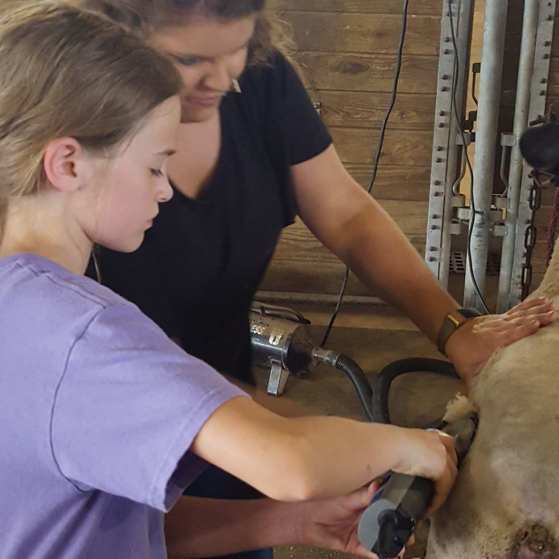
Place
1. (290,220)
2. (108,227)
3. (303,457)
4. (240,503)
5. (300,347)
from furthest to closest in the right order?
(300,347), (290,220), (240,503), (108,227), (303,457)

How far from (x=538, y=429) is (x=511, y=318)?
10.5 inches

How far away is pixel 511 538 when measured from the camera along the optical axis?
845mm

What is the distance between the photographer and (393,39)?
2.73m

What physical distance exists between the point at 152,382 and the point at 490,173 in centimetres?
218

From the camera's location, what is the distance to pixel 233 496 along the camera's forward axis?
121cm

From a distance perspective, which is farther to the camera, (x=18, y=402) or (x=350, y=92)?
(x=350, y=92)

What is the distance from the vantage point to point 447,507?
36.3 inches

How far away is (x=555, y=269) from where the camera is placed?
1.33 metres

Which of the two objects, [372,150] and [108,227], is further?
[372,150]

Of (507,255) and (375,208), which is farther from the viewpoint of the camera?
(507,255)

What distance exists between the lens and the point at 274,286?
10.6 ft

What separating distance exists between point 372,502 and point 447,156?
7.33 ft

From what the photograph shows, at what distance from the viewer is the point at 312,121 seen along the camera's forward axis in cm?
120

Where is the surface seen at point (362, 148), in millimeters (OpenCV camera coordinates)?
(332, -524, 2917)

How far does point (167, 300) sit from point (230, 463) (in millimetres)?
502

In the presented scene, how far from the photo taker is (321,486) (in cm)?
61

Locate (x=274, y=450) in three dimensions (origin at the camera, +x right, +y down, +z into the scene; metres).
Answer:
(0.00, 0.14, 0.59)

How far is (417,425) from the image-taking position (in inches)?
97.7

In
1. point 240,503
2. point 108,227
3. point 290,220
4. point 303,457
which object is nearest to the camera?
point 303,457

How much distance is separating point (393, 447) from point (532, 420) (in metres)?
0.29

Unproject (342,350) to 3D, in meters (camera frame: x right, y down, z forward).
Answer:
(0.26, 0.29, 2.99)

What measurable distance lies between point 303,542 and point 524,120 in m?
2.13
